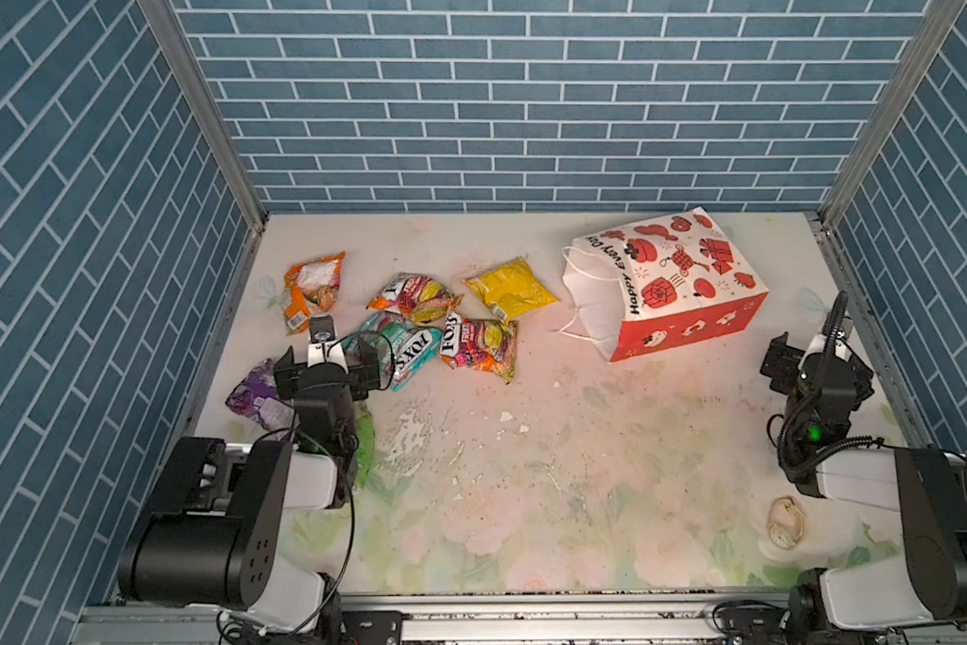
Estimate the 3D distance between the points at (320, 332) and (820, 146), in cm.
97.1
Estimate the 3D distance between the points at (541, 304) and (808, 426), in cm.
47.5
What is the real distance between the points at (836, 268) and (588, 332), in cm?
53.4
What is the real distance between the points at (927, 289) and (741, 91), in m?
0.451
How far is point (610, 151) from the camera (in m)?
1.165
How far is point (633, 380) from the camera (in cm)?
100.1
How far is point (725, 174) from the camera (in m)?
1.217
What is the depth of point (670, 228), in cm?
106.4
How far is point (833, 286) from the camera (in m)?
1.138
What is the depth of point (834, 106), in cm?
108.7
